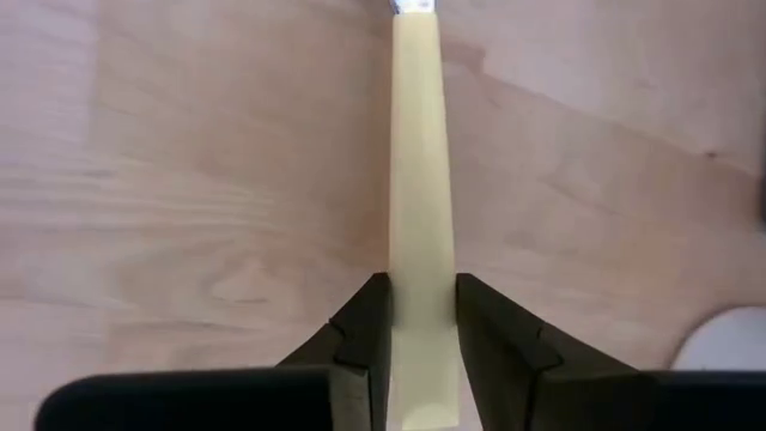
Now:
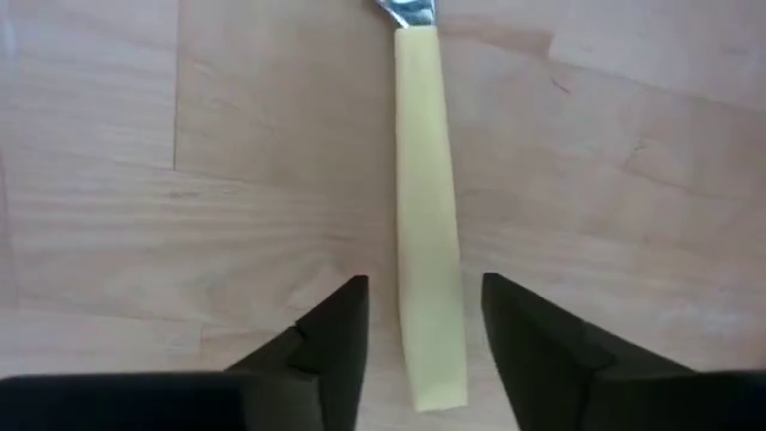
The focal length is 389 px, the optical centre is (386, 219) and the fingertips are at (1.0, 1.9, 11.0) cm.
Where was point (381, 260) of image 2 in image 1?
[313, 257]
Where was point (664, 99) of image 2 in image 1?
[585, 123]
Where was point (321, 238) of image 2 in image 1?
[246, 231]
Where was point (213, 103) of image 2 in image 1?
[134, 79]
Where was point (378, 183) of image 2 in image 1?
[309, 180]
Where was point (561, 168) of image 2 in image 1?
[491, 180]
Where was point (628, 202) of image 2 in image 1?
[549, 216]
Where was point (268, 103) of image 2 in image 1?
[194, 86]
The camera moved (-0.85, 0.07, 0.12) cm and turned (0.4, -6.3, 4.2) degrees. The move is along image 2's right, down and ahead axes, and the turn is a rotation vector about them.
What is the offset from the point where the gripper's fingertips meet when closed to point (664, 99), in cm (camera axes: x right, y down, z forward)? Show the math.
In image 1: (585, 123)
Lens distortion: small
Corrected for the turn = (585, 123) rotated by (-0.4, 6.3, -4.2) degrees = (634, 103)
Parallax in x = 634 - 664 = -30 px
Pixels from centre = 634 - 386 = 248 px
Depth = (focal length * move right - pixels from centre * move ahead) / parallax = (389 * (-0.85) - 248 * 0.12) / (-30) = (-330.65 - 29.76) / (-30) = -360.41 / (-30) = 12.0 cm
Right of the camera: about 8.7 cm
Down from the camera: about -3.8 cm
Offset = (right, down, depth) - fingertips = (8.7, -3.8, 12.0) - (1.0, 1.9, 11.0) = (7.7, -5.7, 1.0) cm
Would the fingertips close on that exact spot? no
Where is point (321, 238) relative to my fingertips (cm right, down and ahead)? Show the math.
In image 1: (246, 231)
Lens distortion: small
Corrected for the turn = (246, 231) rotated by (-0.4, 6.3, -4.2) degrees = (294, 242)
Parallax in x = 294 - 321 = -27 px
Pixels from centre = 294 - 386 = -92 px
Depth = (focal length * move right - pixels from centre * move ahead) / parallax = (389 * (-0.85) - (-92) * 0.12) / (-27) = (-330.65 - (-11.04)) / (-27) = -319.61 / (-27) = 11.8 cm
Right of the camera = (x - centre x) * depth / focal length = (321 - 386) * 11.8 / 389 = -2.0 cm
Down from the camera = (y - centre y) * depth / focal length = (238 - 219) * 11.8 / 389 = 0.6 cm
Offset = (right, down, depth) - fingertips = (-2.0, 0.6, 11.8) - (1.0, 1.9, 11.0) = (-3.0, -1.3, 0.8) cm
Would the fingertips close on that exact spot? maybe
